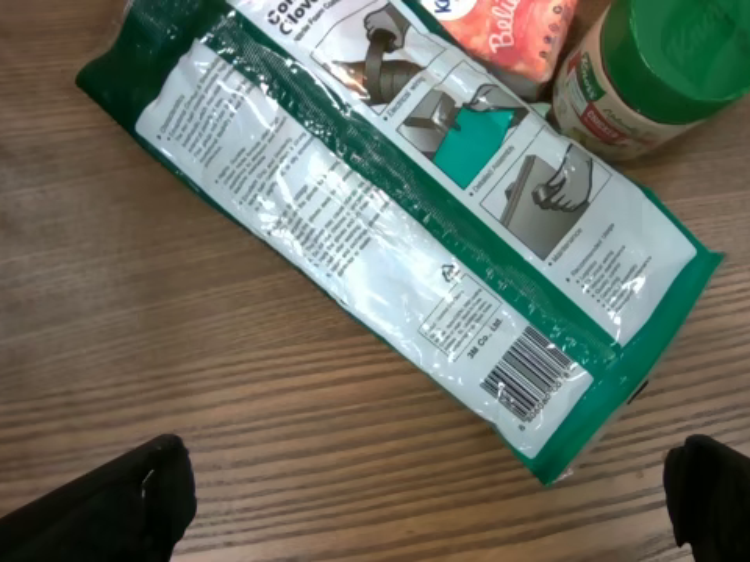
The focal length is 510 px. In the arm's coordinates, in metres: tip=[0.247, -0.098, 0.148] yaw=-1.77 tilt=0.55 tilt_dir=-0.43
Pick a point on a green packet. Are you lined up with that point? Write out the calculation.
Green packet: pixel (514, 264)
Where the gripper would land: (391, 373)
Offset right in the image ≈ 0.052 m
Offset up in the image ≈ 0.051 m
Image right, in the arm's axes = (cos(yaw), sin(yaw)) = (cos(-1.77), sin(-1.77)) = (-0.198, -0.980)
Image up, in the arm's axes = (-sin(yaw), cos(yaw)) = (0.980, -0.198)
Move = offset right × image right + offset up × image up = 0.052 × (-0.198, -0.980) + 0.051 × (0.980, -0.198) = (0.040, -0.061) m
New position = tip + move = (0.247, -0.098) + (0.040, -0.061) = (0.287, -0.159) m
Distance to move = √(0.040² + (-0.061)²) = 0.073 m
Lined up (within 0.02 m)? 0.073 ≥ 0.02, so no
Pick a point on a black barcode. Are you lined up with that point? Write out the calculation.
Black barcode: pixel (527, 375)
Where the gripper would land: (391, 373)
Offset right in the image ≈ 0.060 m
Offset up in the image ≈ 0.002 m
Image right, in the arm's axes = (cos(yaw), sin(yaw)) = (cos(-1.77), sin(-1.77)) = (-0.198, -0.980)
Image up, in the arm's axes = (-sin(yaw), cos(yaw)) = (0.980, -0.198)
Move = offset right × image right + offset up × image up = 0.060 × (-0.198, -0.980) + 0.002 × (0.980, -0.198) = (-0.010, -0.059) m
New position = tip + move = (0.247, -0.098) + (-0.010, -0.059) = (0.237, -0.157) m
Distance to move = √((-0.010)² + (-0.059)²) = 0.060 m
Lined up (within 0.02 m)? 0.060 ≥ 0.02, so no
